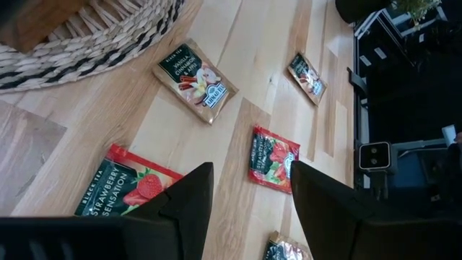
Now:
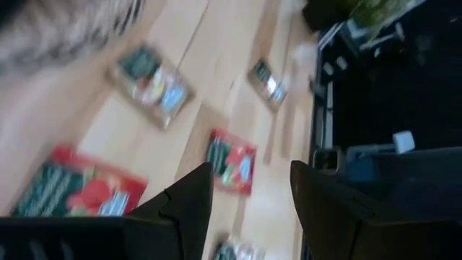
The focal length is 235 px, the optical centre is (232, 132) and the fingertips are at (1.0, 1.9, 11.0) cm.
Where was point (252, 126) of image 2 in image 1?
[293, 121]
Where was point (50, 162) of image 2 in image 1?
[106, 161]
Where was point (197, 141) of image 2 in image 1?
[240, 139]
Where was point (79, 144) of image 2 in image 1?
[132, 142]
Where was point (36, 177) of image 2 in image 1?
[95, 175]
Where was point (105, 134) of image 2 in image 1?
[154, 132]
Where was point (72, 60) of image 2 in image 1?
[122, 61]
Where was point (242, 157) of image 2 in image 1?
[286, 154]
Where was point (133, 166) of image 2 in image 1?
[181, 164]
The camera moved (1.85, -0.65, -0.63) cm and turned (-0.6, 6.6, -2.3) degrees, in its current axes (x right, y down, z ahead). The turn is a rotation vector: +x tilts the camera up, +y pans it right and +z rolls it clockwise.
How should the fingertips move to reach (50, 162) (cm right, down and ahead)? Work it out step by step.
Match in image 1: (106, 161)
Lens distortion: small, but the parallax is too slight for a reliable depth
Depth by eye ~ 16.7 cm
Right of the camera ~ -13.1 cm
Down from the camera ~ 2.2 cm
From the fingertips = (right, down, depth) - fingertips = (-13.1, 2.2, 16.7) - (1.0, 1.9, 11.0) = (-14.1, 0.3, 5.7) cm
Would closing now pinch that exact spot? no
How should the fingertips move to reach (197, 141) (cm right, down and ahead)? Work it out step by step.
Match in image 1: (240, 139)
Lens distortion: small
Without the rotation = (240, 139) rotated by (0.6, -6.6, 2.3) degrees = (213, 136)
Disparity in x = 213 - 197 = 16 px
Pixels from centre = 213 - 232 = -19 px
Depth = (focal length * move right - pixels from centre * move ahead) / disparity = (235 * 1.85 - (-19) * (-0.63)) / 16 = (434.75 - 11.97) / 16 = 422.78 / 16 = 26.4 cm
Right of the camera = (x - centre x) * depth / focal length = (197 - 232) * 26.4 / 235 = -3.9 cm
Down from the camera = (y - centre y) * depth / focal length = (141 - 132) * 26.4 / 235 = 1.0 cm
From the fingertips = (right, down, depth) - fingertips = (-3.9, 1.0, 26.4) - (1.0, 1.9, 11.0) = (-4.9, -0.9, 15.4) cm
Would closing now pinch that exact spot? no
